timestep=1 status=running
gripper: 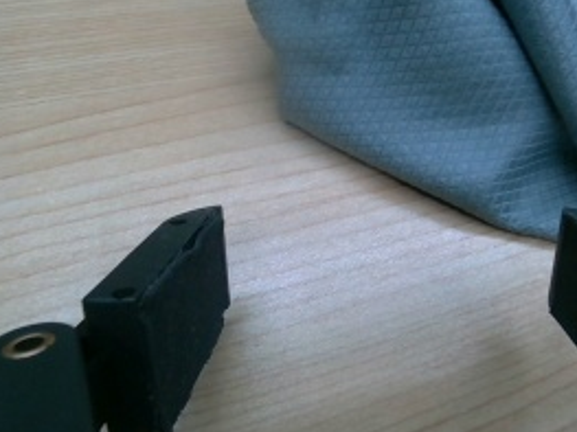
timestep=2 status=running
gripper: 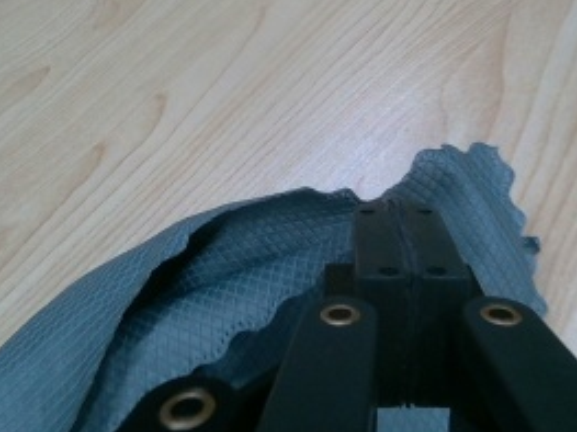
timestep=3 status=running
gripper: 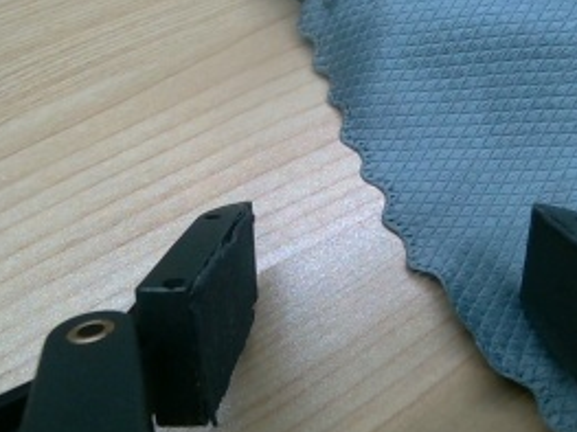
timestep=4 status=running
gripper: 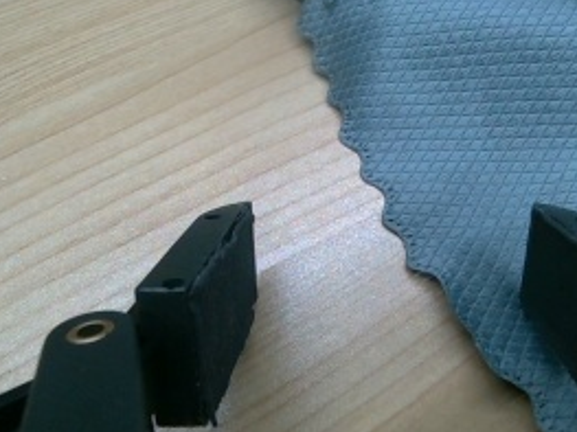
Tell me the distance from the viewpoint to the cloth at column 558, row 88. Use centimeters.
10

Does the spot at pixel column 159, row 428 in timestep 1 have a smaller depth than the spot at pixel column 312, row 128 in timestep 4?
Yes

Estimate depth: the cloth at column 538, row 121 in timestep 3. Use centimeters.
10

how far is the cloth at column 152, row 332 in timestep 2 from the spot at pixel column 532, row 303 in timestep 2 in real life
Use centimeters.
12

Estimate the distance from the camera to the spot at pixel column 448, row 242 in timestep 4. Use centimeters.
10

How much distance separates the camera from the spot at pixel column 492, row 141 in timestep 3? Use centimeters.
11

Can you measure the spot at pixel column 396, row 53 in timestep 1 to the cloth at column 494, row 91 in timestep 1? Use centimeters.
3

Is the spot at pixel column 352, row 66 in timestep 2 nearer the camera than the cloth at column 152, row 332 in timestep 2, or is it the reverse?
cloth at column 152, row 332 in timestep 2

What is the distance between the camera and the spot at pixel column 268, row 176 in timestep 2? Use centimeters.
18

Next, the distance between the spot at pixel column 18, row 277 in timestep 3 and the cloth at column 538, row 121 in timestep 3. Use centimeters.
13

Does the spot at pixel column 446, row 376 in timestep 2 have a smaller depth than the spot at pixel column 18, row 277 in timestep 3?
Yes

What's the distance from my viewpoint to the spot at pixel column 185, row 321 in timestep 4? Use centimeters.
7

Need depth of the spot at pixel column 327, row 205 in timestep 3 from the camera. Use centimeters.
12

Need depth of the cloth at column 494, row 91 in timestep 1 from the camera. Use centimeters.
11

